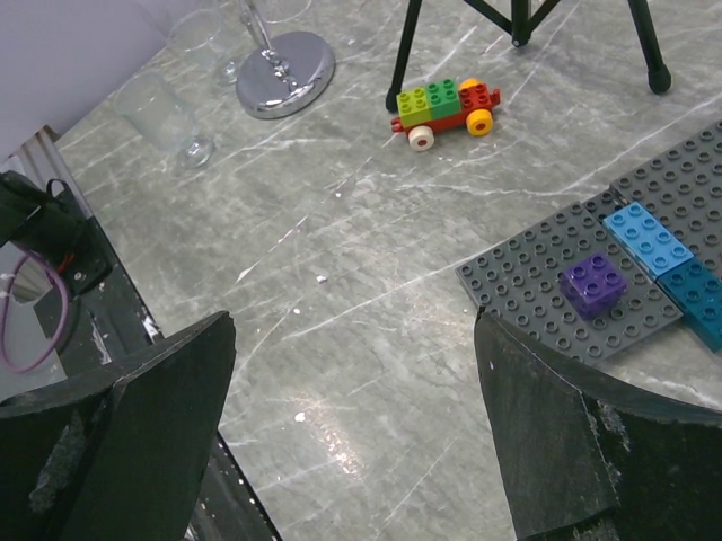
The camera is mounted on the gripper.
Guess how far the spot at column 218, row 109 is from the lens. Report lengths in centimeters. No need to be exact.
It's 65 centimeters away.
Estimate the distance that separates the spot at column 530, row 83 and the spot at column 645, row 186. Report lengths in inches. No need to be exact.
It comes to 7 inches.
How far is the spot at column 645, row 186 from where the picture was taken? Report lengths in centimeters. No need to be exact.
About 39 centimeters.
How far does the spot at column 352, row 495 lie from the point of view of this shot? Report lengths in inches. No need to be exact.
I'd say 15 inches.
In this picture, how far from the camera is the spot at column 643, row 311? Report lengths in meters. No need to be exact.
0.34 meters, roughly.
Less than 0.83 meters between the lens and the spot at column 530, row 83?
yes
